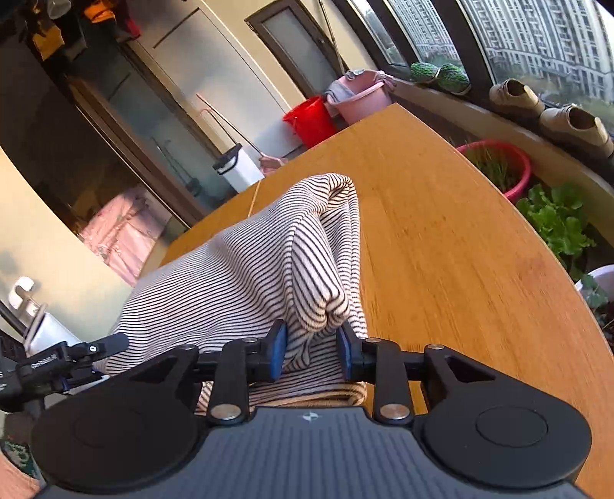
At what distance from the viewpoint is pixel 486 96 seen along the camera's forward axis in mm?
753

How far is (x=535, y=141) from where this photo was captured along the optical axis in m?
0.56

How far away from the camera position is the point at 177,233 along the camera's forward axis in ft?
7.45

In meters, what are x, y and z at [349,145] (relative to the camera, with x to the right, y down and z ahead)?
(0.054, -0.158, 0.367)

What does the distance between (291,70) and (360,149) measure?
205.5cm

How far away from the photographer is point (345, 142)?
0.38 meters

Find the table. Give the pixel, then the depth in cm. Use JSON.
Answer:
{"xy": [461, 238], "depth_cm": 16.9}

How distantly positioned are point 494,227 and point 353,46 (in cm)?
226.6

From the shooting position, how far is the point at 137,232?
180.9 centimetres

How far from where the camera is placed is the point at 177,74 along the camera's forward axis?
1769mm

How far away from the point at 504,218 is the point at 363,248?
0.355ft

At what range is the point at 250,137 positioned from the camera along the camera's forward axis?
216.7 cm

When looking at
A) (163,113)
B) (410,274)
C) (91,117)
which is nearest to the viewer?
(410,274)

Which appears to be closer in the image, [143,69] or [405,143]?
[405,143]

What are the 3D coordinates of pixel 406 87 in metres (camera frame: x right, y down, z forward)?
(0.569, -1.030, 1.405)

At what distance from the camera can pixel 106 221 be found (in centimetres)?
153.3

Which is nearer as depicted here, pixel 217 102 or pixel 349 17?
pixel 349 17

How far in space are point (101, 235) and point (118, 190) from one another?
56.5 centimetres
